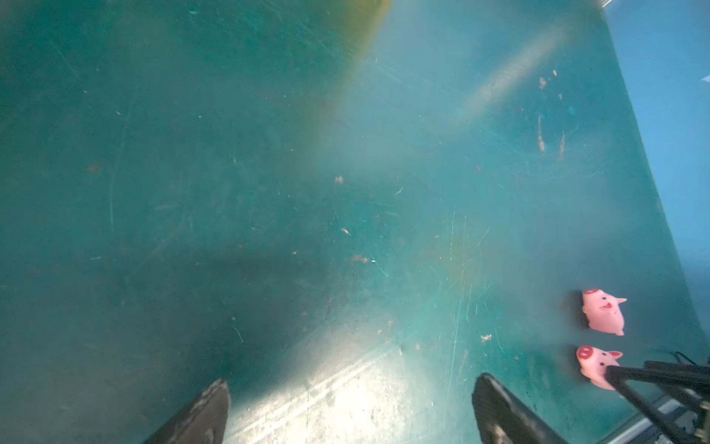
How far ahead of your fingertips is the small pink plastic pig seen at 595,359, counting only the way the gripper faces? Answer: 0.119 m
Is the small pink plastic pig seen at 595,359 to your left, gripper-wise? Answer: no
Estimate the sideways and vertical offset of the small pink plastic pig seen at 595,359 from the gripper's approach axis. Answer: right 0.264 m / down 0.131 m
